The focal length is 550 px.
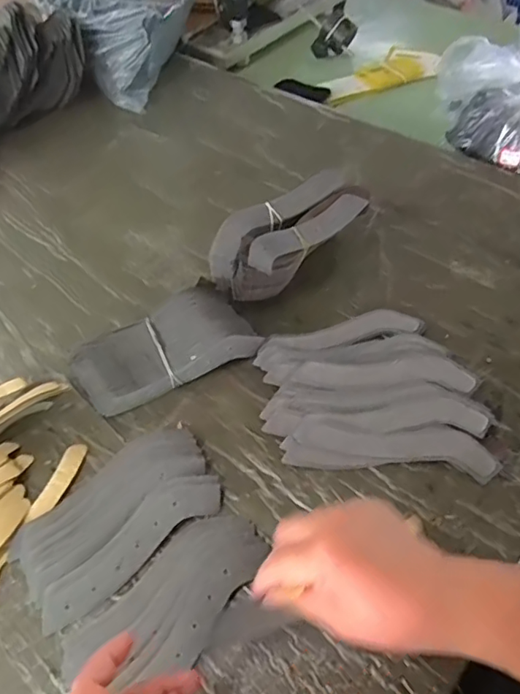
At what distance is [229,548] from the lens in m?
0.43

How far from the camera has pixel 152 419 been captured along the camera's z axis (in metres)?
0.52

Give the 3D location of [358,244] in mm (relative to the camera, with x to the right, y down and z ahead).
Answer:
(115, -119, 634)

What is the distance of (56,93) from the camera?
80.9cm

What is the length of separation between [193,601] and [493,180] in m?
0.58

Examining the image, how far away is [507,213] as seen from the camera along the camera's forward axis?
24.78 inches

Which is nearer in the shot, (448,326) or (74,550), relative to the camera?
(74,550)

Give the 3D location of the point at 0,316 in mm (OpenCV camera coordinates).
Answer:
(-289, -34, 609)

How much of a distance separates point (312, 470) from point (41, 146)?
24.70 inches

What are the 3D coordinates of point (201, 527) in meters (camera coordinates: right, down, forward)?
(-0.048, 0.147, 0.446)

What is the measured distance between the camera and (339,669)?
1.244 ft

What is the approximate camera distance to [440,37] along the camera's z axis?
1.34 meters

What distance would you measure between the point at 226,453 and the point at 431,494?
17.7cm

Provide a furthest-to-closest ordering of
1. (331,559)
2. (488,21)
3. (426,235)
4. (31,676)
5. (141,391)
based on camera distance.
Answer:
1. (488,21)
2. (426,235)
3. (141,391)
4. (31,676)
5. (331,559)

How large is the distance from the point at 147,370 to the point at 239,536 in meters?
0.18

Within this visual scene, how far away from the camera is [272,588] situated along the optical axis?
0.34m

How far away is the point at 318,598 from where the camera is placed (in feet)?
1.07

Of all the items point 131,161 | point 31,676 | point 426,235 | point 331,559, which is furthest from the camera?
point 131,161

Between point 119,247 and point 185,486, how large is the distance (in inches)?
13.26

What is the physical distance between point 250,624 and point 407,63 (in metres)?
0.91

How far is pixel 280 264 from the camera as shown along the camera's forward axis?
52.8 centimetres

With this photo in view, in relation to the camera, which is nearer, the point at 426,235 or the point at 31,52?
the point at 426,235

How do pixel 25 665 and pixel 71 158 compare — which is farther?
pixel 71 158
